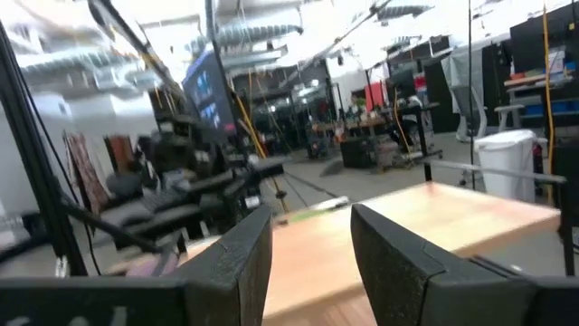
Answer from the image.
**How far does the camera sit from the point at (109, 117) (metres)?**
approx. 3.9 metres

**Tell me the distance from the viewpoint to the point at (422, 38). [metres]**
approx. 4.5 metres

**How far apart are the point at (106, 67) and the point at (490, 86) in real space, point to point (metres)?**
approx. 4.7 metres

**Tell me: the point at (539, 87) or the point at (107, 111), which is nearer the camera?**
the point at (539, 87)

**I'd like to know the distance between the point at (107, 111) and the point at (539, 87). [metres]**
approx. 4.8 metres

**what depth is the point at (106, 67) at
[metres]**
approx. 3.8 metres

